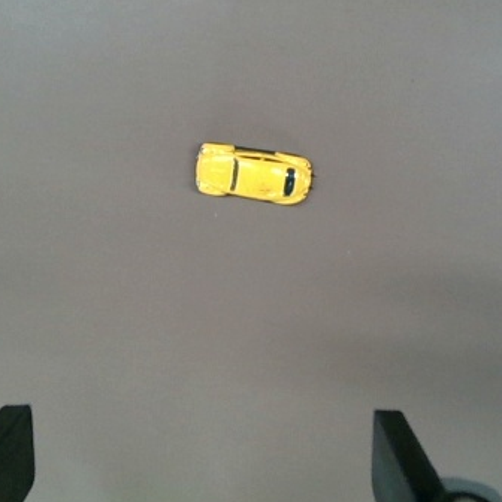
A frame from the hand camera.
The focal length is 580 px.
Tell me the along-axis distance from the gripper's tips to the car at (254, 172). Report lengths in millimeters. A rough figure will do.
Close to 360 mm.
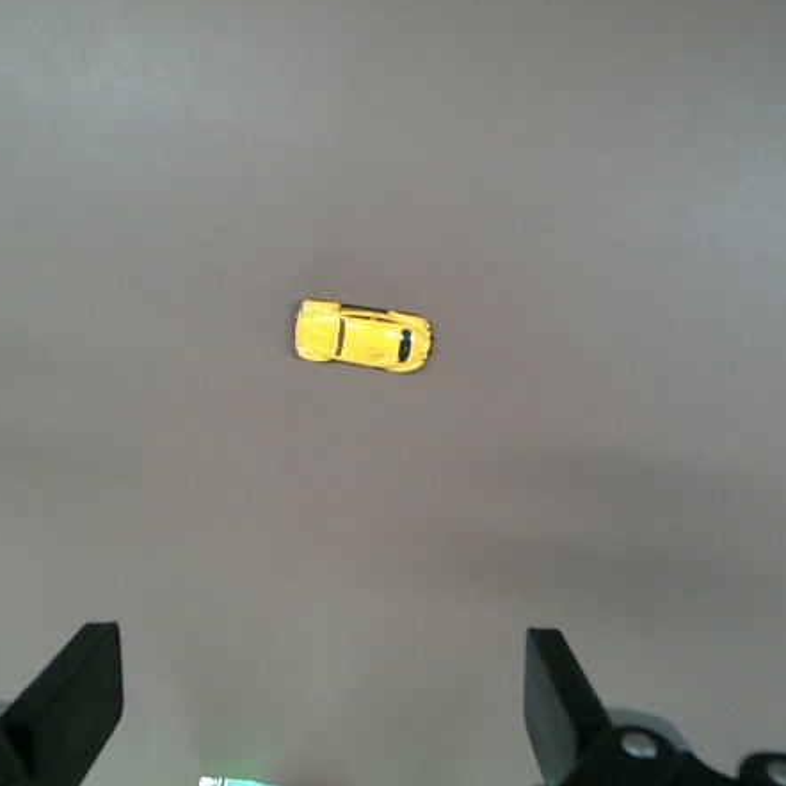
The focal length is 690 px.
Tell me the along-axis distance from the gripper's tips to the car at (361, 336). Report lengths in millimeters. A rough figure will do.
Close to 369 mm.
